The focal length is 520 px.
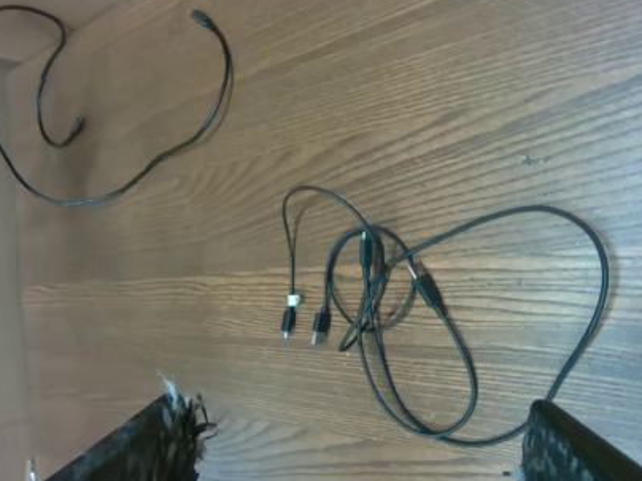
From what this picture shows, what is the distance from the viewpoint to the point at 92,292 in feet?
2.580

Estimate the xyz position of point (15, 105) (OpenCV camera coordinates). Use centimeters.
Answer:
(-52.7, -23.5, 93.7)

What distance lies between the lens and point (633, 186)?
0.328m

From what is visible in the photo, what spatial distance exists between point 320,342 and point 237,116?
0.260 m

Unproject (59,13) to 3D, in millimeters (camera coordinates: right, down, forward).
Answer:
(-367, -321, 755)

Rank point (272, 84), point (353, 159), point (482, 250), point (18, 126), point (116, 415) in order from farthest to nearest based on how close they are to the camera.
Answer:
point (18, 126) → point (116, 415) → point (272, 84) → point (353, 159) → point (482, 250)

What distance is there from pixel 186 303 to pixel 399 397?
0.307 meters

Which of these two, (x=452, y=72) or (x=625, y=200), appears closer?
(x=625, y=200)

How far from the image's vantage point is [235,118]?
1.890ft

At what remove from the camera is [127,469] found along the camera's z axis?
0.231 feet

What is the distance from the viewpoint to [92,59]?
0.766m

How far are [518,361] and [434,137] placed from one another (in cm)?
19.1

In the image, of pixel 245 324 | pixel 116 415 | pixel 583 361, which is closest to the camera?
pixel 583 361

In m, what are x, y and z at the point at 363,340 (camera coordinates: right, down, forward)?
(0.040, 0.093, 0.477)

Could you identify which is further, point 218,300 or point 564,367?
point 218,300

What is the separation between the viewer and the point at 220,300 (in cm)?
60.5

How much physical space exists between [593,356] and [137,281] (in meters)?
0.568

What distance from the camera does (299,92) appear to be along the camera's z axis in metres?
0.515

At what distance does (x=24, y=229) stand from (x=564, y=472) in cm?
101.2

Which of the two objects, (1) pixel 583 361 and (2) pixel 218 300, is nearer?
(1) pixel 583 361

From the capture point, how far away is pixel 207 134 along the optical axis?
0.609 meters

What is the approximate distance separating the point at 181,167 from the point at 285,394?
297mm

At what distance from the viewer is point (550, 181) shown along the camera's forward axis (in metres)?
0.363
